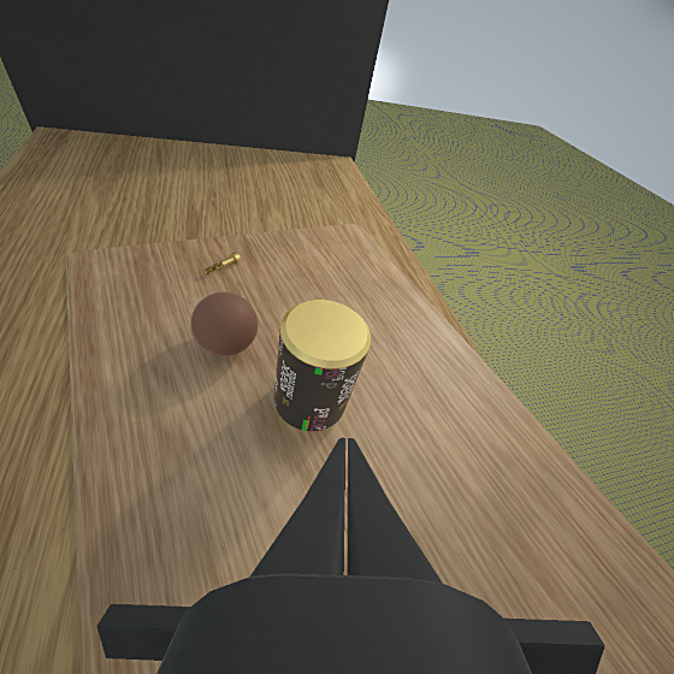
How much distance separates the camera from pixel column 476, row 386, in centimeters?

40.5

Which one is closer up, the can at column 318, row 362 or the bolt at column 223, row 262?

can

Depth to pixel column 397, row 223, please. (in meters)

2.180

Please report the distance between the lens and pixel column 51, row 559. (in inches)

9.2

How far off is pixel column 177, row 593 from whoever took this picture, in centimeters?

23.1

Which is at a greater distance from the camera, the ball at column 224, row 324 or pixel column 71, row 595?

ball at column 224, row 324

